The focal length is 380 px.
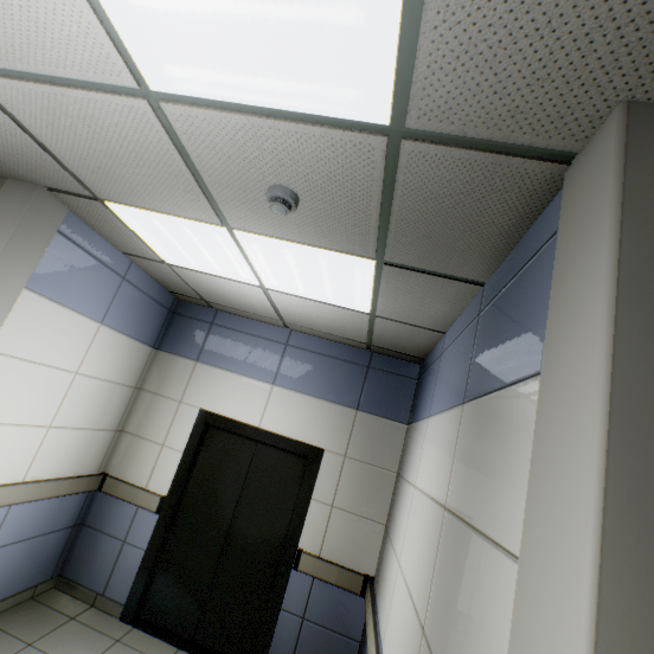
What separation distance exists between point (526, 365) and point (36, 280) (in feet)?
10.8

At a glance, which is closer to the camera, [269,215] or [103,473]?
[269,215]

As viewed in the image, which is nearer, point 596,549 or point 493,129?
point 596,549

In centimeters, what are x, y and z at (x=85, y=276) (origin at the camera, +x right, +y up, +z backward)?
(-214, 45, -325)

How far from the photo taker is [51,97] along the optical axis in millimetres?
1625

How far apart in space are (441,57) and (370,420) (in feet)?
12.0

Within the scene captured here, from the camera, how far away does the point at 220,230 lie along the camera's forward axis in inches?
97.1

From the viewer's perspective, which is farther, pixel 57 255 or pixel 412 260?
pixel 57 255

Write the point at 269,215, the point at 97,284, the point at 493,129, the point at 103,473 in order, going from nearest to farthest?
the point at 493,129
the point at 269,215
the point at 97,284
the point at 103,473

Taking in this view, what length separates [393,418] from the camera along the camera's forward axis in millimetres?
4221

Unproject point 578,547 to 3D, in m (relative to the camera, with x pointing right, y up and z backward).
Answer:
(0.47, -0.41, -0.76)

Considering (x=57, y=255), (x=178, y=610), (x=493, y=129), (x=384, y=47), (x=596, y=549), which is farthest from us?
(x=178, y=610)

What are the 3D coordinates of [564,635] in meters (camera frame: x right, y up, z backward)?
(0.43, -0.56, -0.74)

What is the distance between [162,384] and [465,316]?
3581 mm

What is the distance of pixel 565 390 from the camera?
0.94 meters

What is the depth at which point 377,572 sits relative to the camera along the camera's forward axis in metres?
3.67

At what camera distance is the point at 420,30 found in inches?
37.8

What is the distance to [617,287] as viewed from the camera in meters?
0.86

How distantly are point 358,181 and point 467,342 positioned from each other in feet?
3.85

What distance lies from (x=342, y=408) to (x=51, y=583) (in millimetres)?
3467

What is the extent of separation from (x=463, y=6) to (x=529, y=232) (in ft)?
3.12

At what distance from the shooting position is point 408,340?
142 inches

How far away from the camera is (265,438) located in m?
4.22
